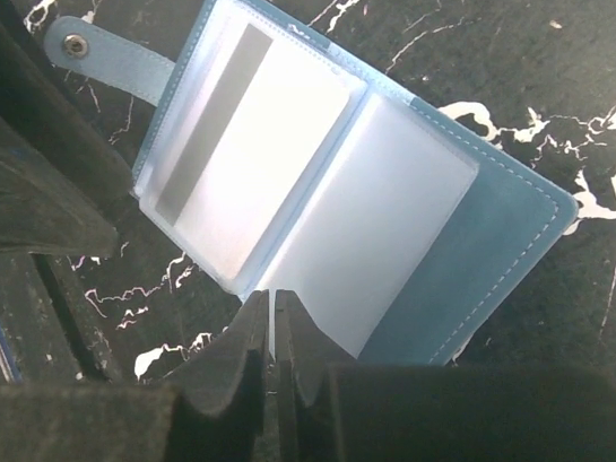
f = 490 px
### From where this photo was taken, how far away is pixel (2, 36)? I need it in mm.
142 millimetres

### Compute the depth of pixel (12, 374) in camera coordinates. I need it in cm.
30.6 centimetres

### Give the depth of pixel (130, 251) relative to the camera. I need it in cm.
24.1 centimetres

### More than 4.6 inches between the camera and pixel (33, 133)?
yes

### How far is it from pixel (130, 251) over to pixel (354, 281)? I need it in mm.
129 millimetres

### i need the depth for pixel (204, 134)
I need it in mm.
191 millimetres

